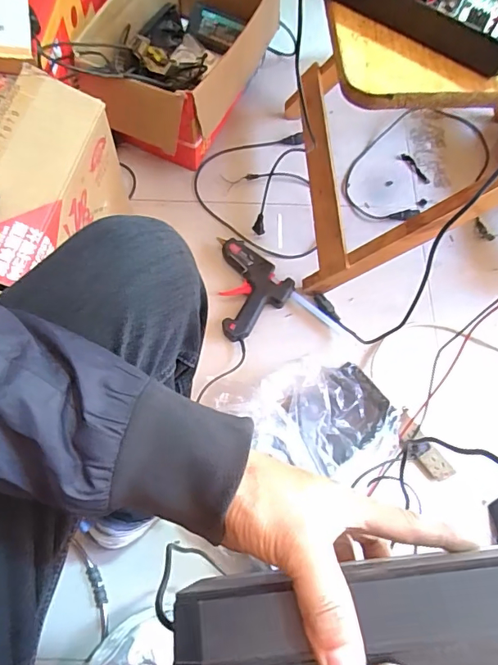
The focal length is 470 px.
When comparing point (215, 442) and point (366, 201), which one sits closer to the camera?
point (215, 442)

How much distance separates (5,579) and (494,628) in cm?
28.6

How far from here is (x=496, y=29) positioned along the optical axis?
357mm

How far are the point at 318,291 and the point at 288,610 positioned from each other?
664 mm

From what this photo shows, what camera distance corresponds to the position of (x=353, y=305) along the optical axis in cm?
89.4

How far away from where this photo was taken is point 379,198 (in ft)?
3.210

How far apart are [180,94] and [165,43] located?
33.1 centimetres

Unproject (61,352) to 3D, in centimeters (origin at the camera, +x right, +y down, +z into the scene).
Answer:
(-11.2, 1.1, 27.8)

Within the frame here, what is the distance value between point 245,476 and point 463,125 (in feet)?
3.414

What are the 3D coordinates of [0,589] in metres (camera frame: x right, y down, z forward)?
(-0.161, 0.165, 0.302)

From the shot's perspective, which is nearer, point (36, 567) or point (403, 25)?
point (36, 567)

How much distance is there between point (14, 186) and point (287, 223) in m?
0.513

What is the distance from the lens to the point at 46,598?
323 millimetres

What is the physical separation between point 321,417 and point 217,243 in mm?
395

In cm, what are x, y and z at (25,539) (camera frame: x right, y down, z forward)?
(-15.3, 14.1, 32.0)

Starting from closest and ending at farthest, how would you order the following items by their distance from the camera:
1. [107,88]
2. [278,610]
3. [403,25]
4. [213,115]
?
[278,610]
[403,25]
[107,88]
[213,115]

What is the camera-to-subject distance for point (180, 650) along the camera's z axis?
0.822ft

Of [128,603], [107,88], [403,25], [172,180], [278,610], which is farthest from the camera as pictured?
[172,180]

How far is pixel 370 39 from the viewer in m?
0.367

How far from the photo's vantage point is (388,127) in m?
1.020

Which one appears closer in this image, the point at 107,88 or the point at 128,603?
the point at 128,603

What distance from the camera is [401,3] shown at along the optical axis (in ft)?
1.169

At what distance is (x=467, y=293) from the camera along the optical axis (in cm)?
92.3
